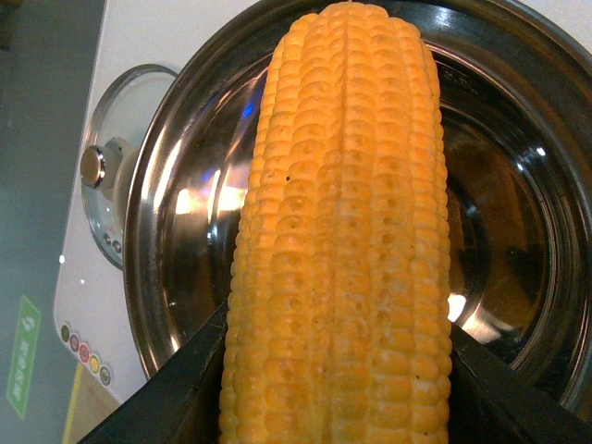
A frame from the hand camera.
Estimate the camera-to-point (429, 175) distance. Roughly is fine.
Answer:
The estimated depth of point (429, 175) from the camera is 0.08 metres.
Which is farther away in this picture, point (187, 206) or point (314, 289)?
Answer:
Comparing how far point (187, 206) and point (314, 289) are from the camera, the farther is point (187, 206).
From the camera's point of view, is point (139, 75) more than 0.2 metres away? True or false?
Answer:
true
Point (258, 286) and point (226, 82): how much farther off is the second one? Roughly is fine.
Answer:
Subtracting the depth of point (258, 286) from that of point (226, 82) gives 0.12 metres.
